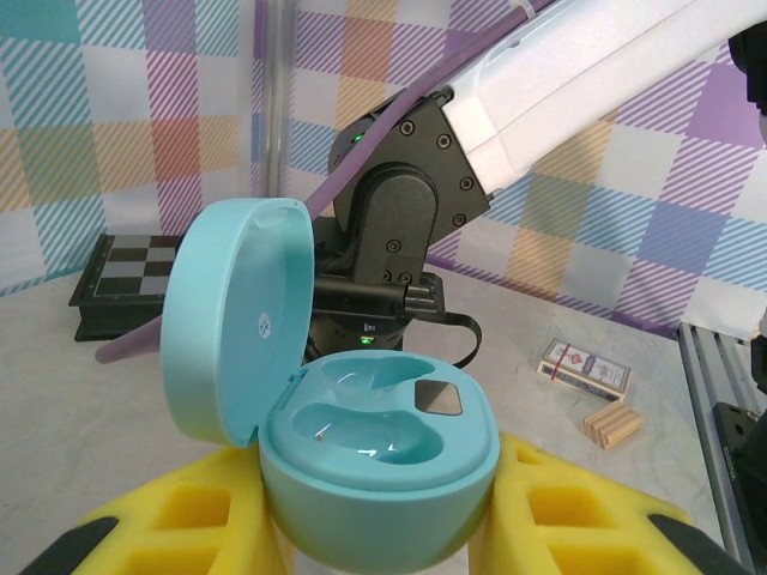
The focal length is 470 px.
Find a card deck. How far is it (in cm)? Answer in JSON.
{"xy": [583, 368], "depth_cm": 50.5}
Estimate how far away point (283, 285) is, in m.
0.098
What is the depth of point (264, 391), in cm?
8.6
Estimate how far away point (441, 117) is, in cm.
20.0
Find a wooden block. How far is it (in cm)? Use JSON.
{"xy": [613, 424], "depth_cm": 43.4}
